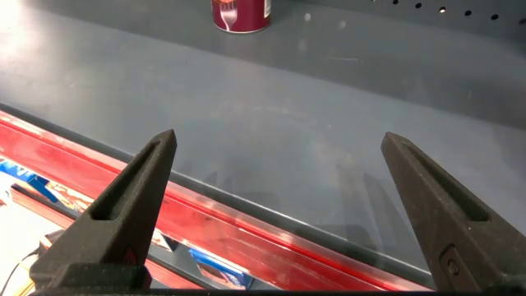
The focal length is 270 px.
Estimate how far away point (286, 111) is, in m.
0.211
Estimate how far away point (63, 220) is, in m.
0.562
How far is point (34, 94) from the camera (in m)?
0.221
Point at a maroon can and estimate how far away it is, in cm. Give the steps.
Position in the image: (242, 16)
Edges: (213, 16), (269, 16)
Apparent size = 269 - 213 = 56 px
Real size ≈ 6.0 cm
Depth = focal length × real size / apparent size = 270 × 6.0 / 56 = 28.9 cm
